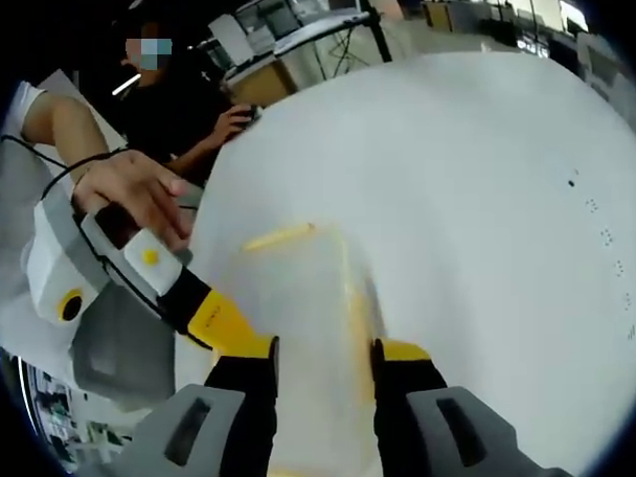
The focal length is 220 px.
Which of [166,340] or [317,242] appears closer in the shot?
[317,242]

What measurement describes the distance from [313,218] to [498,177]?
0.721ft

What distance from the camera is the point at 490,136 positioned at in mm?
201

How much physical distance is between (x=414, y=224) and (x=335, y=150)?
0.17 m

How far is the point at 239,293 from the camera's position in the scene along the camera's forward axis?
247 mm

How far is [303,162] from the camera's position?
314mm

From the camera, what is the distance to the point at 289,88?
5.500 ft

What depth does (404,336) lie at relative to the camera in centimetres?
15.5

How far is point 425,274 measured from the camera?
17.1 centimetres

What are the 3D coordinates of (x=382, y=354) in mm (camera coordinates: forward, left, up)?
(87, -29, -52)

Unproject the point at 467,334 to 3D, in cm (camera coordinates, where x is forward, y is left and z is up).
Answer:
(13.2, -11.6, -7.4)

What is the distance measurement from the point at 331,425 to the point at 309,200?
0.24 m

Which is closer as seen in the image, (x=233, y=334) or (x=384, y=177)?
(x=233, y=334)

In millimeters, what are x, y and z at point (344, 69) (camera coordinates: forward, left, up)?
(740, -109, 721)

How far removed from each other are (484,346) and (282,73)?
2.19 metres

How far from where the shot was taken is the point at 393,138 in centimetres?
26.4

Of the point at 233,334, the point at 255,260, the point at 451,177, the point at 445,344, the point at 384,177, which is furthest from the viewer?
the point at 255,260

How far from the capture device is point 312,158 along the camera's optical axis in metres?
0.31

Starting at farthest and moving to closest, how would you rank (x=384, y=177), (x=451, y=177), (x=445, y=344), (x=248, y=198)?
(x=248, y=198), (x=384, y=177), (x=451, y=177), (x=445, y=344)

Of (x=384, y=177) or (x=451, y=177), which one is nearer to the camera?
(x=451, y=177)

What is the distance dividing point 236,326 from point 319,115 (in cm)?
38.8

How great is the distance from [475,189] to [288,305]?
0.742ft

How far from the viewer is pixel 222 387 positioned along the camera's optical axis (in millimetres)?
58
